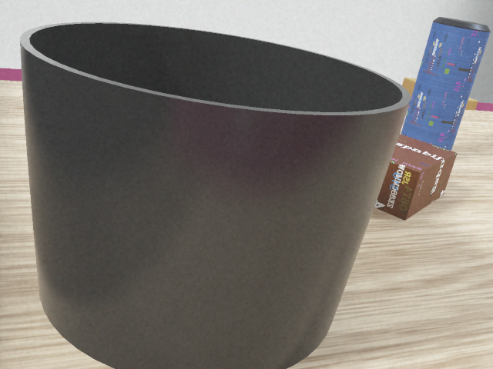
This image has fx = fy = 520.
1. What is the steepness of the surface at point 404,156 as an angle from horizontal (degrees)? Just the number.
0
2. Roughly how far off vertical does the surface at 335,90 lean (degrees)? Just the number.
2
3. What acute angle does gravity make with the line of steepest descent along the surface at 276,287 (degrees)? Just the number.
4
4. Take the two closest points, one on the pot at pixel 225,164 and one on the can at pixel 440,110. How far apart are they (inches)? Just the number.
10.0
